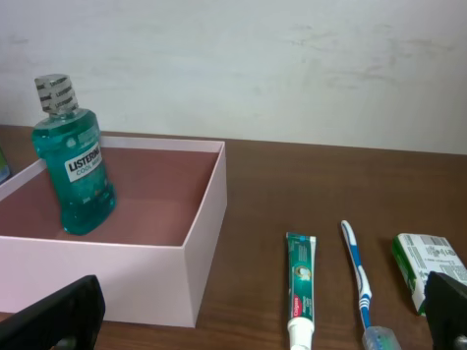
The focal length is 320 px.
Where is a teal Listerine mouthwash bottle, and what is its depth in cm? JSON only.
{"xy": [65, 136], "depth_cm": 31.9}
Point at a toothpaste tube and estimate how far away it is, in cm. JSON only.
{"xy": [301, 327], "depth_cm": 25.5}
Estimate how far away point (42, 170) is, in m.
0.342
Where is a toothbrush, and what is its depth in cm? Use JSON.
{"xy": [349, 235], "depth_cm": 36.9}
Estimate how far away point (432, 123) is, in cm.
57.8
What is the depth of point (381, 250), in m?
0.365
